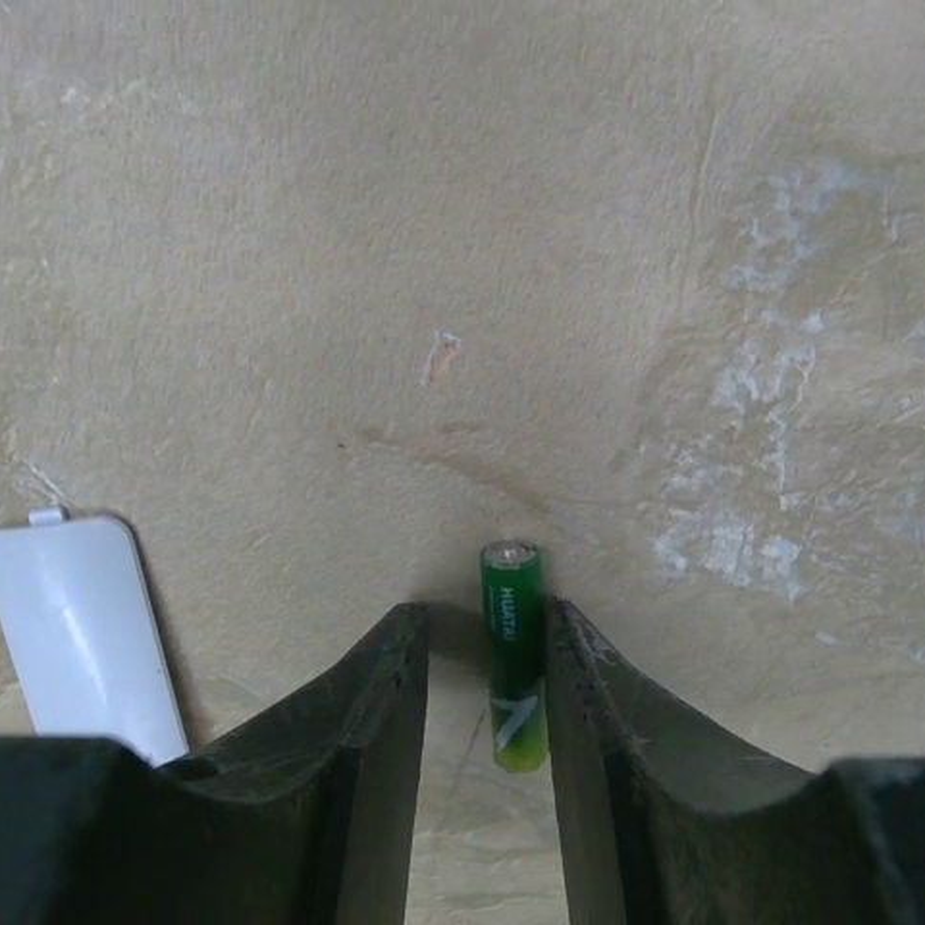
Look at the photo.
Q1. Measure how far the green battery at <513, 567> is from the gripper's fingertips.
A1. 13 millimetres.

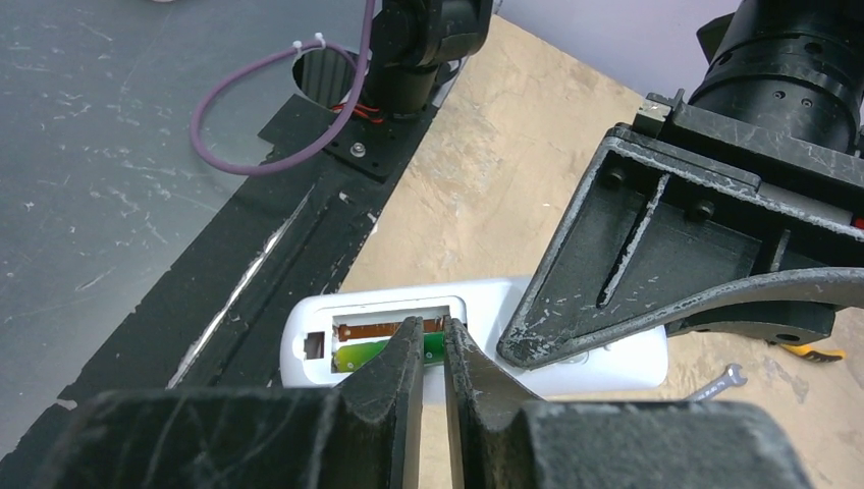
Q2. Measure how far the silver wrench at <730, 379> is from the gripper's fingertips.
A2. 397 millimetres.

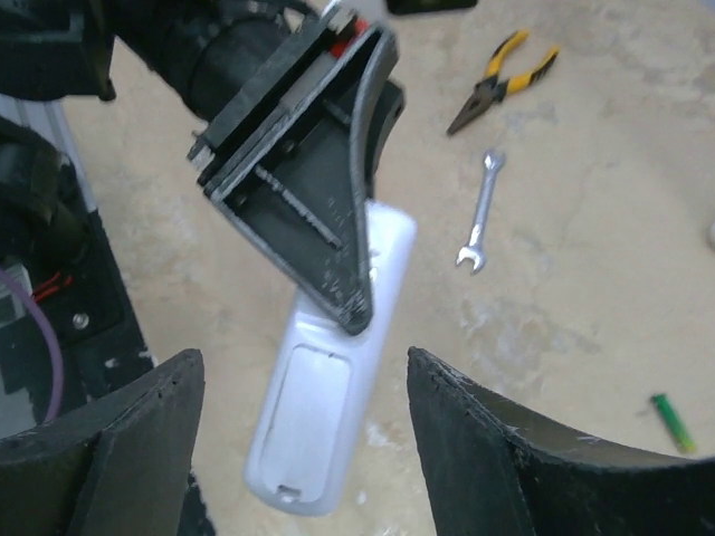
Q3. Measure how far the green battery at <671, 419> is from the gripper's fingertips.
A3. 360 millimetres.

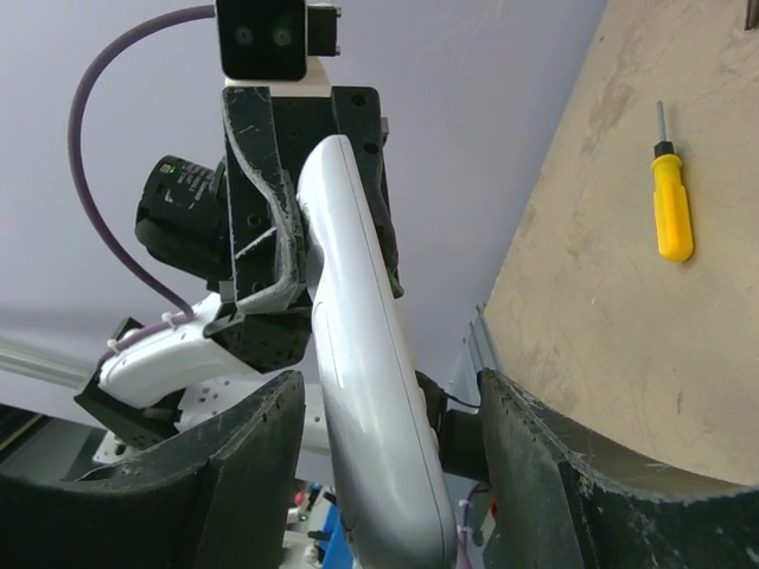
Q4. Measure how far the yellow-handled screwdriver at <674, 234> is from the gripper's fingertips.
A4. 251 millimetres.

